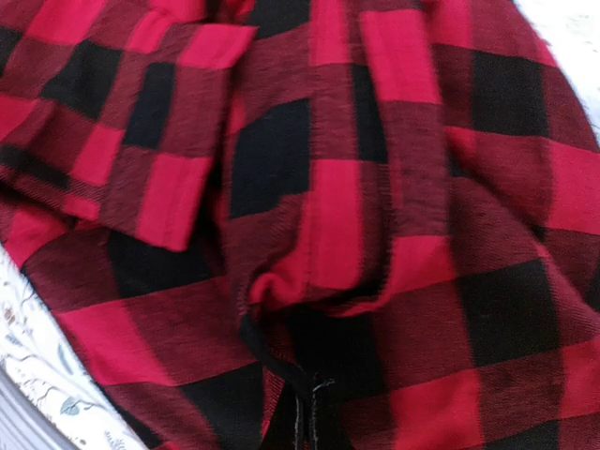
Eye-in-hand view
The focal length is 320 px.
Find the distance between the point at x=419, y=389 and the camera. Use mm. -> The point at x=419, y=389 sits about 101 mm away.
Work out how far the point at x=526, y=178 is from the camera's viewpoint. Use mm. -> Roughly 108 mm from the viewpoint.
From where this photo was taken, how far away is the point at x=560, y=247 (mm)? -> The depth is 103 mm.
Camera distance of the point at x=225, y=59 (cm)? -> It's roughly 11.4 cm from the lens.
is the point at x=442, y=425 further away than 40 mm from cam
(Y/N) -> Y
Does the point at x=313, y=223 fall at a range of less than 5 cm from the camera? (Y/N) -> N
